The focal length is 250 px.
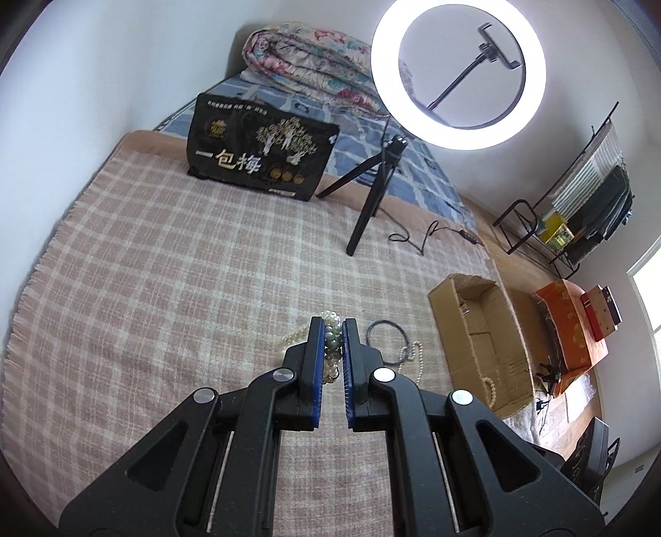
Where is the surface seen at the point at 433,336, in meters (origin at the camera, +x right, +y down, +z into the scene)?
(0.167, 0.124, 0.380)

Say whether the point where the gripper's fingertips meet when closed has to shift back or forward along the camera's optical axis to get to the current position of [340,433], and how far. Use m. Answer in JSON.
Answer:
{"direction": "forward", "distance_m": 0.109}

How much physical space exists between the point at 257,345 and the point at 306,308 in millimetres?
83

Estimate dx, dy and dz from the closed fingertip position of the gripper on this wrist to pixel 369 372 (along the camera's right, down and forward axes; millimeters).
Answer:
(14, 5, -46)

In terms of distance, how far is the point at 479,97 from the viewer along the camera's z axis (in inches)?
47.83

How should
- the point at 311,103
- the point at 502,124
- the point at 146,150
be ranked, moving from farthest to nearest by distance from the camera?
the point at 311,103, the point at 146,150, the point at 502,124

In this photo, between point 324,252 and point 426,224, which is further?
point 426,224

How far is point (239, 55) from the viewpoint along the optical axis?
77.7 centimetres

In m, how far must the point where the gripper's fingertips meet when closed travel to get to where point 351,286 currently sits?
0.25

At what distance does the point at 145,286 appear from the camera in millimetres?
241

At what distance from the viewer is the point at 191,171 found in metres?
0.38

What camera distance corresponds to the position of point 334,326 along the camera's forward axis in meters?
0.12

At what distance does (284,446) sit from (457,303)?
312 millimetres

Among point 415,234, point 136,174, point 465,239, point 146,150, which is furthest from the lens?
point 465,239

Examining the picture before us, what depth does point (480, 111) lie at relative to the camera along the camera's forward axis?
1.29 m

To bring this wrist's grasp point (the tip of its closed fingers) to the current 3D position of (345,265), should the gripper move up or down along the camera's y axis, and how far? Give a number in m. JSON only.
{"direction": "up", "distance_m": 0.027}

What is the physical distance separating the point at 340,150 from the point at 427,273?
435 mm

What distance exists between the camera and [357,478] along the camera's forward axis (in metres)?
0.21

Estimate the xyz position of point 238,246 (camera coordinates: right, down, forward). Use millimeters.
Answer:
(-127, -19, 336)

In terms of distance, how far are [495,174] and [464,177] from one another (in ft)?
0.99

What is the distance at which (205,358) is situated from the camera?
9.12 inches

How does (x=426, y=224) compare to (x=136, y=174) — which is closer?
(x=136, y=174)

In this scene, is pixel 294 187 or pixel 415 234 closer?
pixel 294 187

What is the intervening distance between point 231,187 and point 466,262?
54.4 centimetres

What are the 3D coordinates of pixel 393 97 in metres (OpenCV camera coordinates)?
(0.081, -0.211, 0.273)

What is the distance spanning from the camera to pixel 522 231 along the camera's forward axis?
2.04m

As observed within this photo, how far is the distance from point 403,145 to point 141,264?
0.40m
